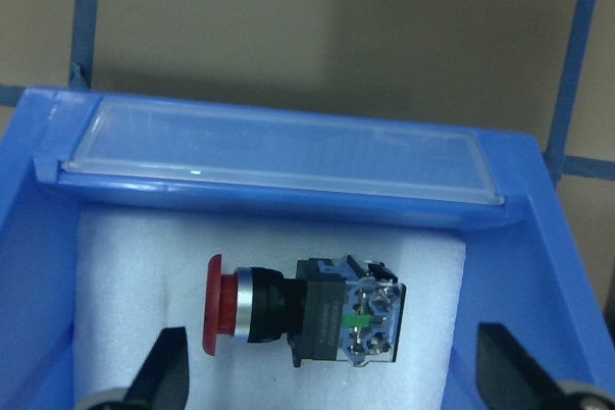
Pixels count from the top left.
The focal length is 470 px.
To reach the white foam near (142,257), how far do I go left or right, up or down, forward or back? left by 78 millimeters / up by 13 millimeters / forward by 47 millimeters
